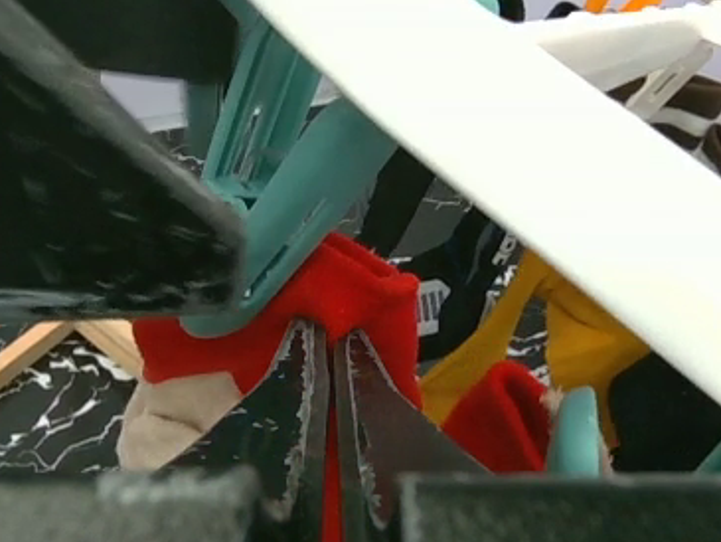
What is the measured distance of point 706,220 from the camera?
8.0 centimetres

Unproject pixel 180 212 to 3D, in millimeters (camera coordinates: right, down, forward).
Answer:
(-20, -7, 87)

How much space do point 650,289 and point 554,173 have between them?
0.051 feet

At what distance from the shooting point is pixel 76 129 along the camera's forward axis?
7.5 centimetres

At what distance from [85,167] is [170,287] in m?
0.020

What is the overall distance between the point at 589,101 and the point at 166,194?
1.87 inches

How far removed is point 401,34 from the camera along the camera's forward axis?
8.8 cm

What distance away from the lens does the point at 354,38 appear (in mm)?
88

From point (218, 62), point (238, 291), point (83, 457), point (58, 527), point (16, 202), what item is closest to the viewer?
point (58, 527)

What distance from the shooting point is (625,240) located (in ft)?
0.262

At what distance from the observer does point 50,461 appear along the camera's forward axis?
53.1 cm

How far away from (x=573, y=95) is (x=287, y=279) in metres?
0.063

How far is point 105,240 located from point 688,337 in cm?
6.2

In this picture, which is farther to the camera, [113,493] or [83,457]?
[83,457]

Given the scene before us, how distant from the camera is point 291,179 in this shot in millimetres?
114

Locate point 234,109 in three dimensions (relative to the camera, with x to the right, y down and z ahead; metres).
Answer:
(-0.021, -0.027, 0.129)

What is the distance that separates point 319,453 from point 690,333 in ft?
0.140

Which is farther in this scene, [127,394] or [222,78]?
[127,394]

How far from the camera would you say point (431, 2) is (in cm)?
8.9

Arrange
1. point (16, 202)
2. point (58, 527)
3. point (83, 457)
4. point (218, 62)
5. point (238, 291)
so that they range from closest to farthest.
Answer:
point (58, 527) → point (16, 202) → point (238, 291) → point (218, 62) → point (83, 457)

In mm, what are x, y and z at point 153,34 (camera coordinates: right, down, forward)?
(-37, -42, 134)

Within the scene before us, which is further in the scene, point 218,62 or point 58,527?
point 218,62

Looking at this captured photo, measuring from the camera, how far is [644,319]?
0.260 ft
